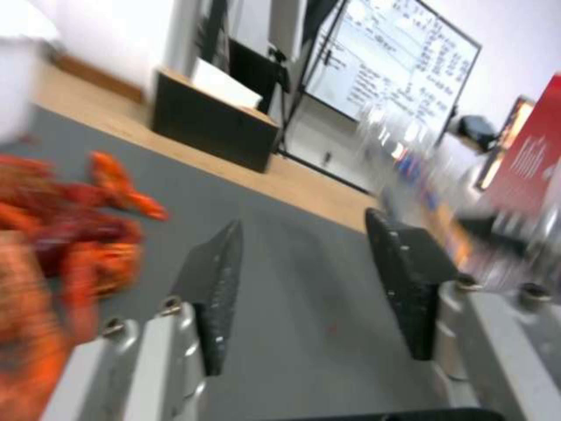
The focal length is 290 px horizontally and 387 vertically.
Query: distance from camera to point [439, 129] in m? Round it.
Result: 2.7 m
